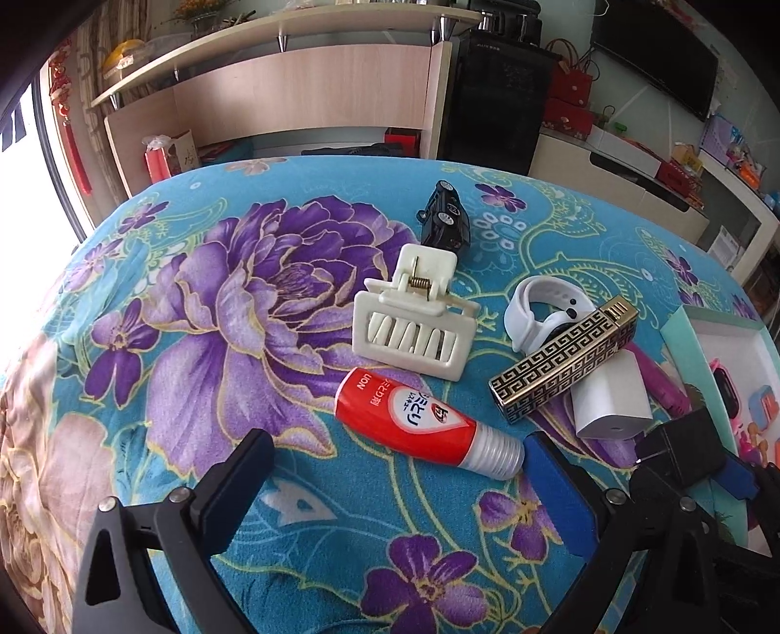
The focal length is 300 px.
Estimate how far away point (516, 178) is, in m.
0.261
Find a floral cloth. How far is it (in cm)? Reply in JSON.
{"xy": [199, 322], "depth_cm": 14.3}
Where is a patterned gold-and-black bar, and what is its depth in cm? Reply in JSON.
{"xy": [561, 362], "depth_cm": 11.1}
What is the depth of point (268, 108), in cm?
92.4
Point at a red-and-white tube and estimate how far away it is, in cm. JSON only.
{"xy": [385, 410], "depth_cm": 10.5}
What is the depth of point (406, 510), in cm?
10.0
